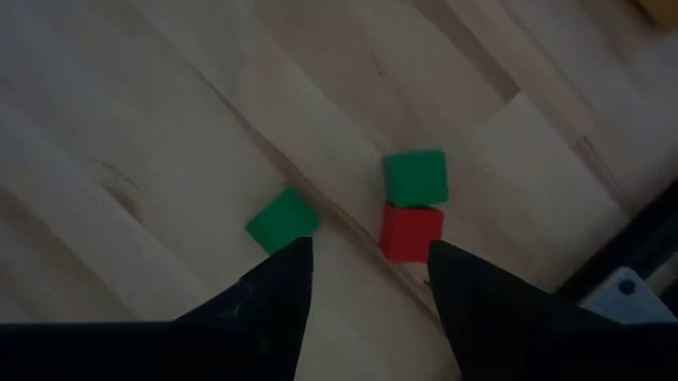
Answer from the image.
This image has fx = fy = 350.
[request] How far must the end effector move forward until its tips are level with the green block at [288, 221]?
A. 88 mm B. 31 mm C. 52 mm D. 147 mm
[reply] A. 88 mm
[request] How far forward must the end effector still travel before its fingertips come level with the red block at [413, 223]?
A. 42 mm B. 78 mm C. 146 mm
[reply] B. 78 mm
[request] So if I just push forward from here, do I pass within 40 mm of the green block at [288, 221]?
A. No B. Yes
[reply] A. No
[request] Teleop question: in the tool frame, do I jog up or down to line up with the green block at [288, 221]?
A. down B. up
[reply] A. down
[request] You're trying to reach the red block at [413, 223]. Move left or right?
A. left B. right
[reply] B. right
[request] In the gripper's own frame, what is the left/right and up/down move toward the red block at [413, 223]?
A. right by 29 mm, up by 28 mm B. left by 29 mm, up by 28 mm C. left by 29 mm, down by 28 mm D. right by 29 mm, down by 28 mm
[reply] D. right by 29 mm, down by 28 mm
